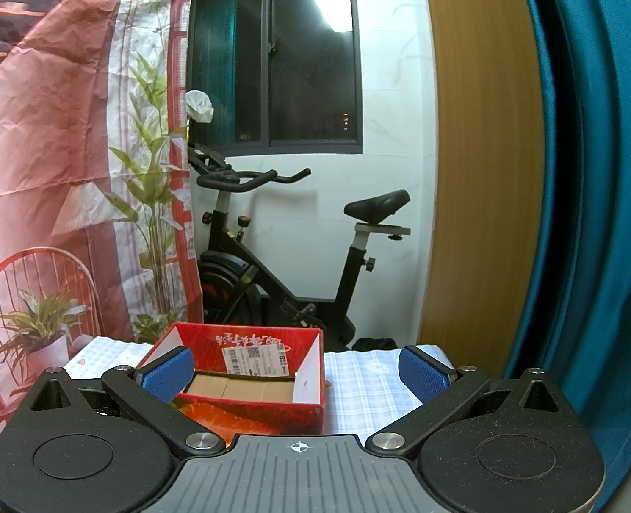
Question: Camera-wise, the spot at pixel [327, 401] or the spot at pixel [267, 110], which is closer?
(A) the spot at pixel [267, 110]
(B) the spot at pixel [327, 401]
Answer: (B) the spot at pixel [327, 401]

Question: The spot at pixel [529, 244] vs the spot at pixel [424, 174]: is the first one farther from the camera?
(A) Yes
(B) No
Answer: (B) No

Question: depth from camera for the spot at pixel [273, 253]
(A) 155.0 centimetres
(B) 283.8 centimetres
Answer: (A) 155.0 centimetres

